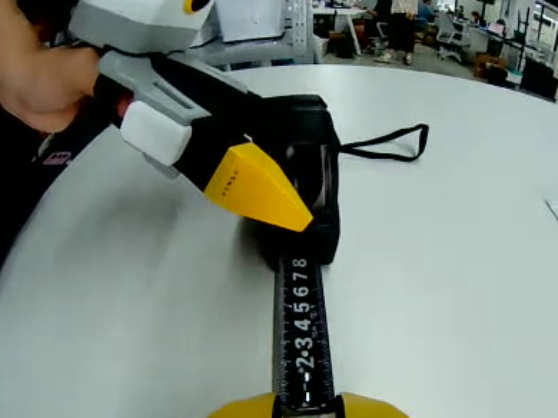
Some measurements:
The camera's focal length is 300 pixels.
[request] If the arm carries something sideways from the tape measure at 304,385 to the strap at 422,128, which direction does it move across the picture, right or left?
a. left
b. right
[reply] b.
[request] Starting at the strap at 422,128 in the picture, which horizontal direction leads toward the tape measure at 304,385, left or right?
a. left
b. right
[reply] a.
[request] Cropping slivers off the image's upper edge, which object is lost sooner, the tape measure at 304,385 or the strap at 422,128?
a. the strap
b. the tape measure
[reply] a.
